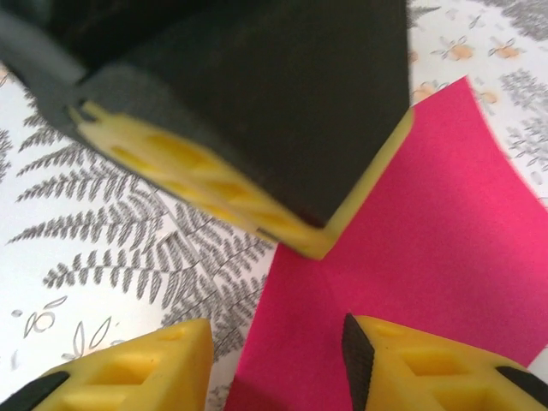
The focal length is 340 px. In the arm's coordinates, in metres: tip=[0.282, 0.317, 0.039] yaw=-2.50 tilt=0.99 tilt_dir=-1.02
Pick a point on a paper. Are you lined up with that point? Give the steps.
Paper: pixel (442, 256)
Going straight down, the gripper lands at: (271, 346)
Gap right in the image ≈ 0.072 m
Gap up in the image ≈ 0.034 m
Image right, in the arm's axes = (cos(yaw), sin(yaw)) = (cos(-2.50), sin(-2.50)) = (-0.801, -0.598)
Image up, in the arm's axes = (-sin(yaw), cos(yaw)) = (0.598, -0.801)
Move = gap right × image right + gap up × image up = 0.072 × (-0.801, -0.598) + 0.034 × (0.598, -0.801) = (-0.037, -0.070) m
New position = tip + move = (0.282, 0.317) + (-0.037, -0.070) = (0.245, 0.247) m
Length of the move = √((-0.037)² + (-0.070)²) = 0.079 m
Lined up (within 0.02 m)? 0.079 ≥ 0.02, so no
